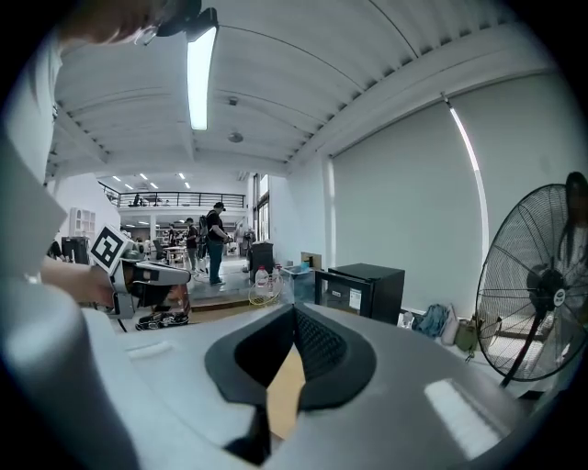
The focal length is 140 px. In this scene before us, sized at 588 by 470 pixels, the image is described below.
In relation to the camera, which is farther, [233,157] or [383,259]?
[233,157]

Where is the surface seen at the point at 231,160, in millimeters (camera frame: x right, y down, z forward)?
(-1167, -1417, 2278)

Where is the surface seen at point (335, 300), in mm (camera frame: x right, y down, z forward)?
(249, 383, 757)

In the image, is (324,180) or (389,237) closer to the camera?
(389,237)

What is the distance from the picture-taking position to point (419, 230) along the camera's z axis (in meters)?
1.06

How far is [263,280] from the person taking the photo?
2370 mm

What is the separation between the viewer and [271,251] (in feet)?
10.16

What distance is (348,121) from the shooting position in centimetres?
136.2

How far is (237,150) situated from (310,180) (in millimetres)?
1472

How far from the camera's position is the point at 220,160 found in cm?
217.9

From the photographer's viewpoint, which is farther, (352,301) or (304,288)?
(304,288)

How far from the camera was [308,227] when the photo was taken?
233.7 cm

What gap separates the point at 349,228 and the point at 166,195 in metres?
6.68

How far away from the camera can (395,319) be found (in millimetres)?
722

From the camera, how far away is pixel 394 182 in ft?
4.07

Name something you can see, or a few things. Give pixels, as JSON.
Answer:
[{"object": "tabletop", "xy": [287, 386]}]

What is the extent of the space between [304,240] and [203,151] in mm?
2449

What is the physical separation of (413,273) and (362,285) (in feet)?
3.27
